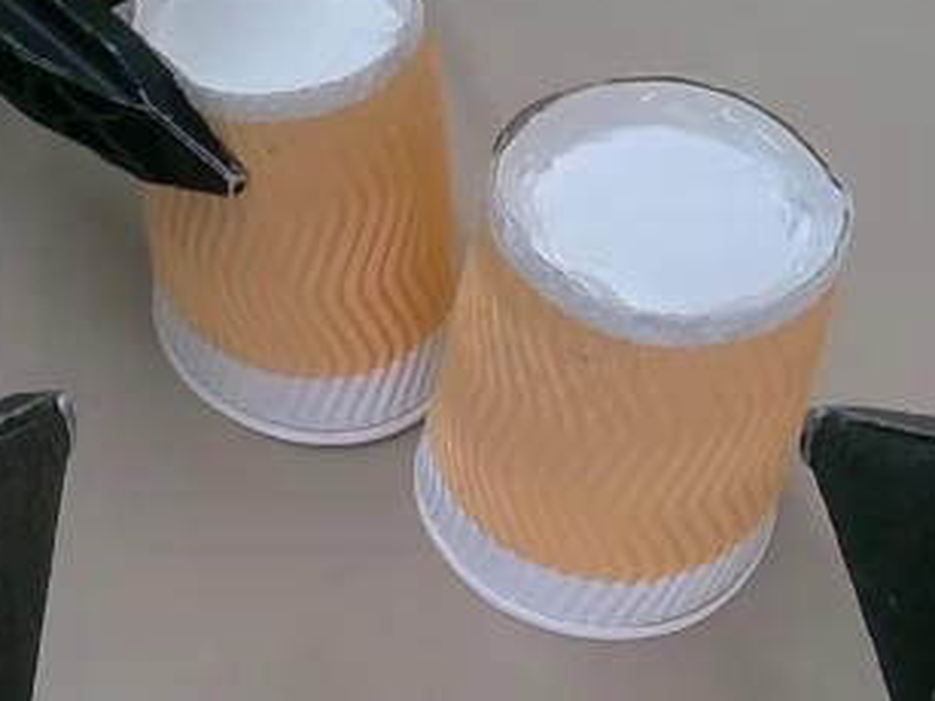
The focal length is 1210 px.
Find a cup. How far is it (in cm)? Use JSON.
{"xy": [656, 254], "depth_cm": 17.9}
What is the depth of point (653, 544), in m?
0.215
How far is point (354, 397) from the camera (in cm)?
25.0
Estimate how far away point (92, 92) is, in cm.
20.3
